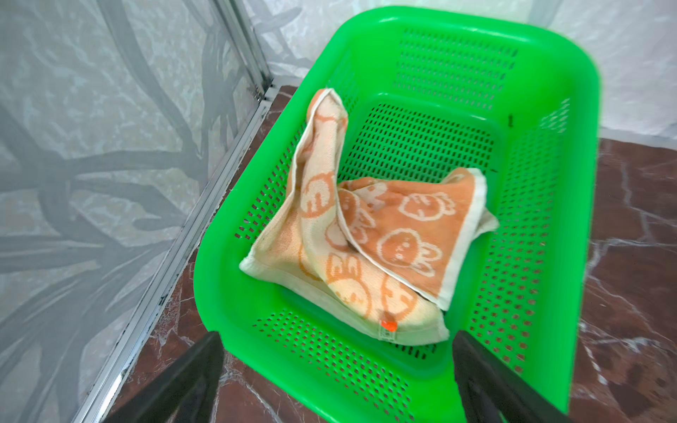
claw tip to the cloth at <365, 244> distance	16.6 cm
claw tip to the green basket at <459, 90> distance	33.4 cm
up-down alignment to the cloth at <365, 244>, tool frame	down by 5.8 cm
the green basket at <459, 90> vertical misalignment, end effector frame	up by 7.9 cm
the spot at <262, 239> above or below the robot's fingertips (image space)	above
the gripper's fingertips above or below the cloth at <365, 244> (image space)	below
